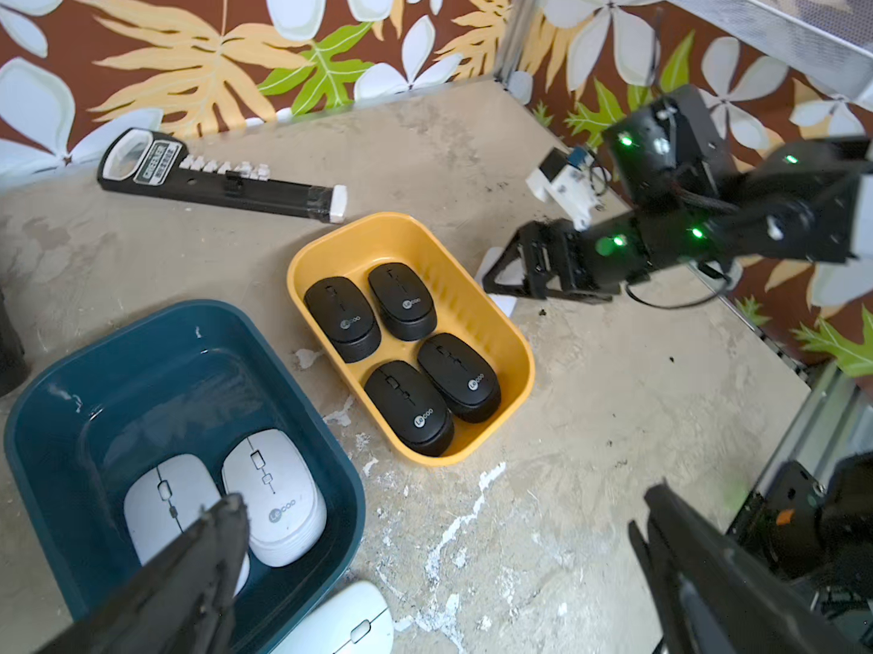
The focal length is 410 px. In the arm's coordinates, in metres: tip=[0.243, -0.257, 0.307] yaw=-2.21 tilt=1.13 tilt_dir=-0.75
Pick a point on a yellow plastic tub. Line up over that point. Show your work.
Yellow plastic tub: at (467, 306)
Where the gripper would land: (368, 584)
Error right in the picture ≈ 0.078 m
Error up in the picture ≈ 0.237 m
Picture right, in the arm's axes = (cos(yaw), sin(yaw)) = (cos(-2.21), sin(-2.21)) = (-0.597, -0.803)
Picture up, in the arm's axes = (-sin(yaw), cos(yaw)) = (0.803, -0.597)
Move = error right * picture right + error up * picture up = 0.078 * (-0.597, -0.803) + 0.237 * (0.803, -0.597) = (0.144, -0.204) m
New position = tip + move = (0.243, -0.257) + (0.144, -0.204) = (0.387, -0.461) m
Length of the move = sqrt(0.144^2 + (-0.204)^2) = 0.250 m
Lined up before the move (within 0.02 m)? 0.250 >= 0.02, so no
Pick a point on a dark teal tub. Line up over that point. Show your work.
Dark teal tub: at (66, 406)
Where the gripper would land: (368, 584)
Error right in the picture ≈ -0.246 m
Error up in the picture ≈ 0.103 m
Picture right, in the arm's axes = (cos(yaw), sin(yaw)) = (cos(-2.21), sin(-2.21)) = (-0.597, -0.803)
Picture up, in the arm's axes = (-sin(yaw), cos(yaw)) = (0.803, -0.597)
Move = error right * picture right + error up * picture up = -0.246 * (-0.597, -0.803) + 0.103 * (0.803, -0.597) = (0.230, 0.136) m
New position = tip + move = (0.243, -0.257) + (0.230, 0.136) = (0.473, -0.121) m
Length of the move = sqrt(0.230^2 + 0.136^2) = 0.267 m
Lined up before the move (within 0.02 m)? 0.267 >= 0.02, so no
